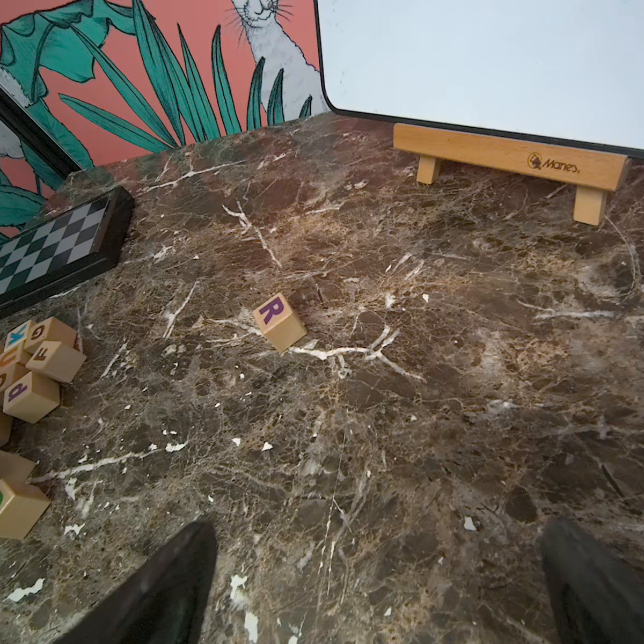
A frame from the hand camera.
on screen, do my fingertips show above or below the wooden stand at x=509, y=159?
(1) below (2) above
1
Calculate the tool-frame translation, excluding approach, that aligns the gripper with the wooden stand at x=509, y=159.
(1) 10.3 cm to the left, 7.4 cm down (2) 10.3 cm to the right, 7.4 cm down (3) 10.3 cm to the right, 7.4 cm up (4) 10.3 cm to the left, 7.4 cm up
3
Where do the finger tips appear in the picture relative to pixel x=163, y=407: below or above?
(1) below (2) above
1
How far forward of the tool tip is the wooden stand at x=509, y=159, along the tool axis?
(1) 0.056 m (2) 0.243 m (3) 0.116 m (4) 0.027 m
2
